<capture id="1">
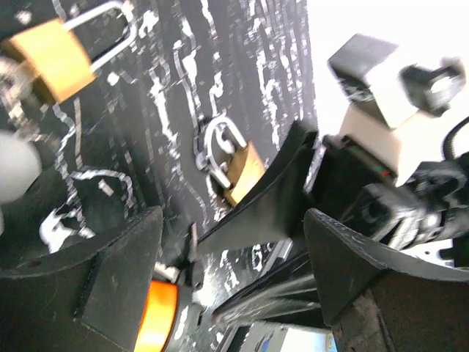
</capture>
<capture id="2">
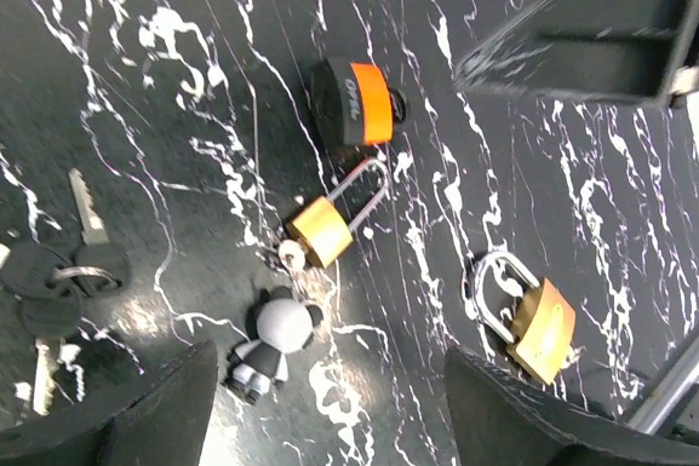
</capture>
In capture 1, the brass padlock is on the left.
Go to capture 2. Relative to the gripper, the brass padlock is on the right.
